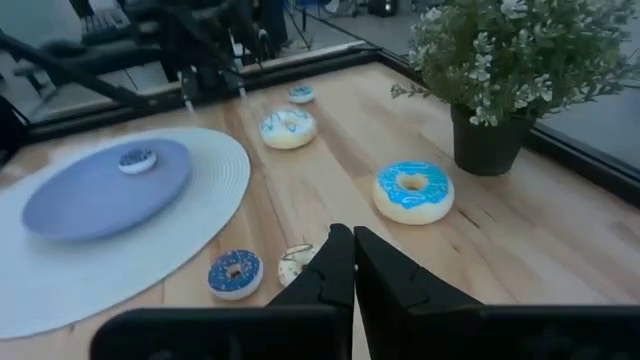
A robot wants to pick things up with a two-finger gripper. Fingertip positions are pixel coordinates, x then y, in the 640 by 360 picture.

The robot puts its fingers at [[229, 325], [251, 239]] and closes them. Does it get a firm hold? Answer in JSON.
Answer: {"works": true}

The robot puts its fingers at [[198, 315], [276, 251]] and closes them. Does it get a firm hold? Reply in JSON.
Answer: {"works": true}

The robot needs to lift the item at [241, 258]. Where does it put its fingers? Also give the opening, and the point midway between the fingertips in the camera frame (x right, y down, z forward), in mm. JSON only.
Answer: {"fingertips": [[199, 296], [273, 260]], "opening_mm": 70, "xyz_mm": [-75, 86, 291]}

